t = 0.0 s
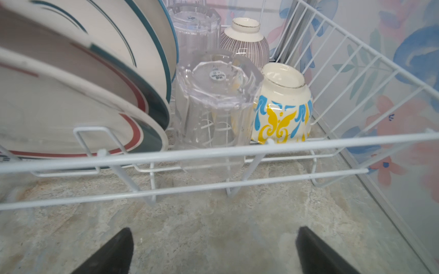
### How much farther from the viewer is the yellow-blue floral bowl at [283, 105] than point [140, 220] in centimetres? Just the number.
2.5

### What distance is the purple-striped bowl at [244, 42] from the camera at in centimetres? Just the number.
29.3

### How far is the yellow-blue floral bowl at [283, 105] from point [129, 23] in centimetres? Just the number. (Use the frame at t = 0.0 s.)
15.9

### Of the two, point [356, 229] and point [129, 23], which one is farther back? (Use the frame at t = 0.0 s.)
point [356, 229]

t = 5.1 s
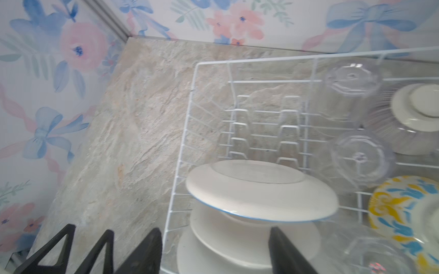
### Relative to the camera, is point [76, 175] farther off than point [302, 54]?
Yes.

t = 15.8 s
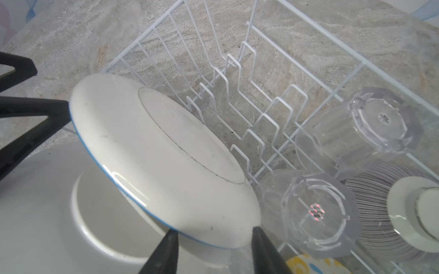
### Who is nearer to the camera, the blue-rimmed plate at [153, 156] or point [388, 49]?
blue-rimmed plate at [153, 156]

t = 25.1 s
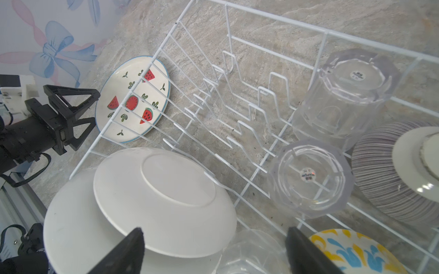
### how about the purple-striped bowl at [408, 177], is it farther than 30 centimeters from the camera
No.

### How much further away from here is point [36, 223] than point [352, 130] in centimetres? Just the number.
19.9

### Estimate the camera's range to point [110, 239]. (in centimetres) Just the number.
14.8

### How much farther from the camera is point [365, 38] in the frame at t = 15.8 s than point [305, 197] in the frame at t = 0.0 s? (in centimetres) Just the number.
11.1

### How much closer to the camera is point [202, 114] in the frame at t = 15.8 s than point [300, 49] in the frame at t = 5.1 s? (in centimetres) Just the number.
12.3

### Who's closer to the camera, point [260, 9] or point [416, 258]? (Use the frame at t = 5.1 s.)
point [416, 258]

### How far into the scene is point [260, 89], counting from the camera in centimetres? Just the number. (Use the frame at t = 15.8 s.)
30.1

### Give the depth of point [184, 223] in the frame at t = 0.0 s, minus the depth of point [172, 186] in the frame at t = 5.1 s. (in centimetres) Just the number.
-23.1

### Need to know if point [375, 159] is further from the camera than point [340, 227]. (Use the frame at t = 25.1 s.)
No.

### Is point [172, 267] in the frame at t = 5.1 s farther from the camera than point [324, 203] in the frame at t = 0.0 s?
Yes.

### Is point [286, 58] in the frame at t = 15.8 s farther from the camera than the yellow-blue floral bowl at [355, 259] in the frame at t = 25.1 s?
Yes.

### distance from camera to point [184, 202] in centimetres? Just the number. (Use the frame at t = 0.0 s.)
18.3

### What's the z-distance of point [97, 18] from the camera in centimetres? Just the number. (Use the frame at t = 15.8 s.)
36.0

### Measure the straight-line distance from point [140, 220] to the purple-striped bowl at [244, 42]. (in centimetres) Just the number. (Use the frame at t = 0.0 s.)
28.4

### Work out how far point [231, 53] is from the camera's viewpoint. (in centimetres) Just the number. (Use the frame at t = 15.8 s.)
32.3

